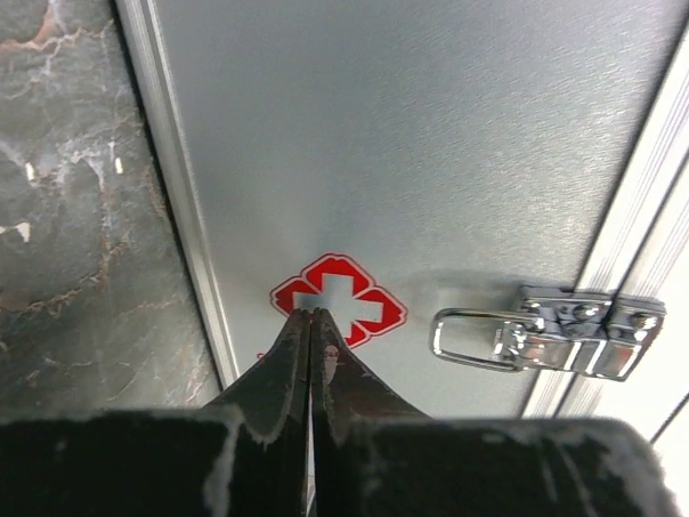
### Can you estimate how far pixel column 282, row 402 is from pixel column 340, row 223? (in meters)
It comes to 0.057m.

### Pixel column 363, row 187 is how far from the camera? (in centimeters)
11.8cm or so.

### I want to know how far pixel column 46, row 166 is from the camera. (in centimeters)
It's roughly 8.6cm from the lens.

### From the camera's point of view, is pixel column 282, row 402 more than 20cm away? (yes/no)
No

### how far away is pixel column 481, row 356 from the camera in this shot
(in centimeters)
14.1cm or so.

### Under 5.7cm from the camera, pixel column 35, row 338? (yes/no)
No

